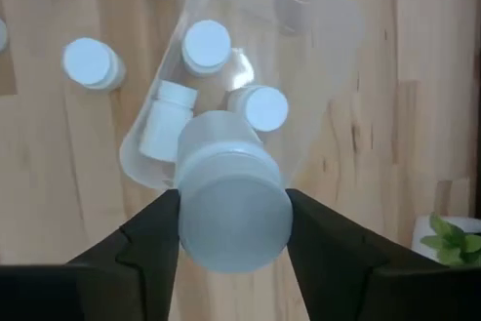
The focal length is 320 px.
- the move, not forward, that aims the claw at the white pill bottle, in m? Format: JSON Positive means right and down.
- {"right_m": -0.003, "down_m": -0.009}
